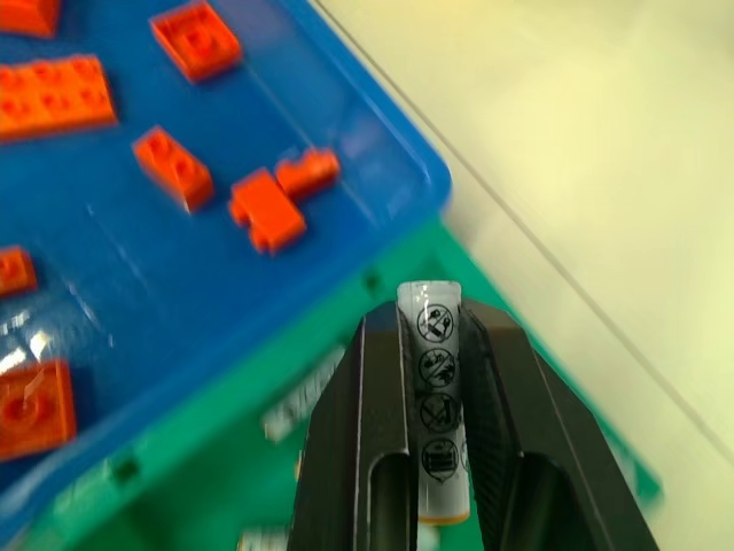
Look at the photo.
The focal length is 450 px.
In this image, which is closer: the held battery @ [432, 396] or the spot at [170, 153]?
The held battery @ [432, 396], by the look of it.

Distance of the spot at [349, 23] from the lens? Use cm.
Depth: 25.6 cm.

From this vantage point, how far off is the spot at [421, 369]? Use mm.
The depth is 87 mm.

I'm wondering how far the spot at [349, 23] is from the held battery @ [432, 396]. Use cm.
23.8 cm

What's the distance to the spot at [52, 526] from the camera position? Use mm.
About 119 mm from the camera.

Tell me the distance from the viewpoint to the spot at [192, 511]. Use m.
It's roughly 0.169 m from the lens.

